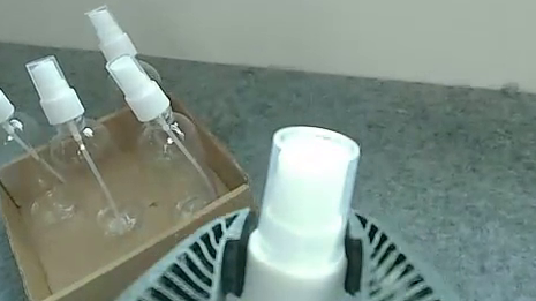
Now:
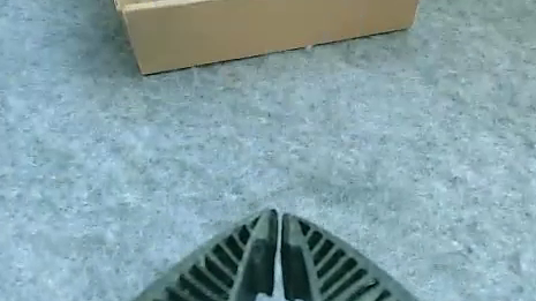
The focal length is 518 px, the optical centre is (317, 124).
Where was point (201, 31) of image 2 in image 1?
[100, 293]
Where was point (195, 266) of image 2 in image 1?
on the gripper
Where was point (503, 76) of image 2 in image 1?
hidden
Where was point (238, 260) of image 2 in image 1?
on the gripper
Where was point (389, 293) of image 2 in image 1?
on the gripper
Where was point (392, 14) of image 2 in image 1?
hidden
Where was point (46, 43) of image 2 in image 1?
out of view
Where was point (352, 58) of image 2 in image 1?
hidden
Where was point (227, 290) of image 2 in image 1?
on the gripper
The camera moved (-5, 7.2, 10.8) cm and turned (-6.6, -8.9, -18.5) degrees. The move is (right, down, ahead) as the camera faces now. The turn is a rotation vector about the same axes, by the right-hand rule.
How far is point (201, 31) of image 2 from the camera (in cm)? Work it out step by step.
Same point in image 1: (100, 293)
Lens distortion: small
Without the rotation = (100, 293) rotated by (6.6, 8.9, 18.5) degrees = (163, 164)
Parallax in y = 164 - 31 = 133 px
Pixels from centre = 164 - 124 = 40 px
Depth = (focal length × move down - pixels from centre × move ahead) / parallax = (518 × 7.2 - 40 × 10.8) / 133 = (3729.6 - 432) / 133 = 3297.6 / 133 = 24.8 cm
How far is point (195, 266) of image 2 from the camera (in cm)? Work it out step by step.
Same point in image 1: it moves with the camera, so can't triangulate
Estimated depth ≈ 10.3 cm
